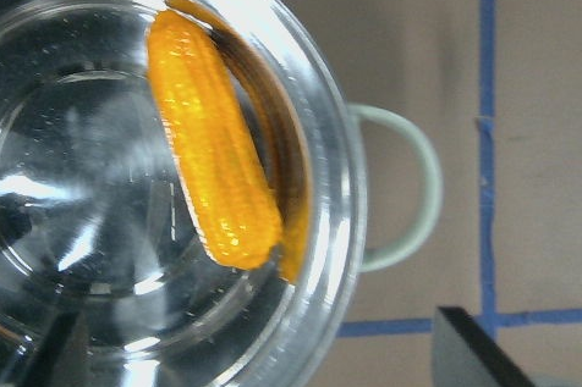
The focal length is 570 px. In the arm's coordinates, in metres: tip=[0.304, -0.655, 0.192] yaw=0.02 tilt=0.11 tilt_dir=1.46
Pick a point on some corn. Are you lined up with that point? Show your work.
Corn: pixel (232, 209)
Going straight down, the gripper lands at: (236, 247)
Offset right in the image ≈ -0.002 m
Offset up in the image ≈ 0.018 m
Image right, in the arm's axes = (cos(yaw), sin(yaw)) = (cos(0.02), sin(0.02)) = (1.000, 0.020)
Image up, in the arm's axes = (-sin(yaw), cos(yaw)) = (-0.020, 1.000)
Move = offset right × image right + offset up × image up = -0.002 × (1.000, 0.020) + 0.018 × (-0.020, 1.000) = (-0.002, 0.018) m
New position = tip + move = (0.304, -0.655) + (-0.002, 0.018) = (0.302, -0.637) m
Distance to move = √((-0.002)² + 0.018²) = 0.018 m
Lined up (within 0.02 m)? 0.018 < 0.02, so yes
